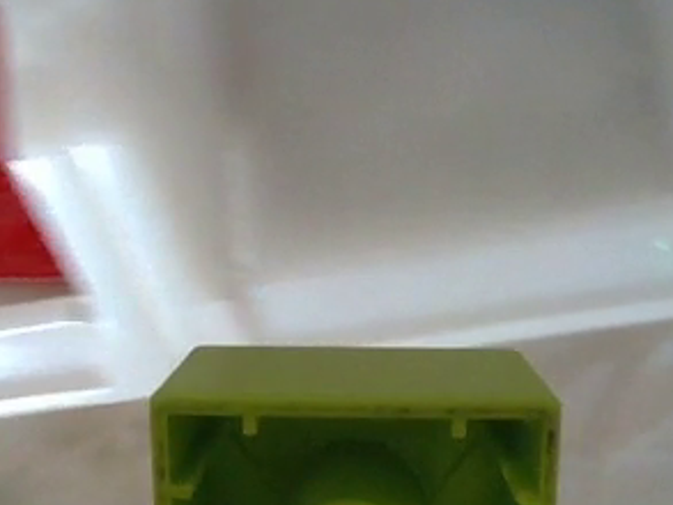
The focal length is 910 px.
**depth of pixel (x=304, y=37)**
The camera is 217 millimetres from pixel (x=304, y=37).

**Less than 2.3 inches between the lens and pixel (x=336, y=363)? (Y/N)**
N

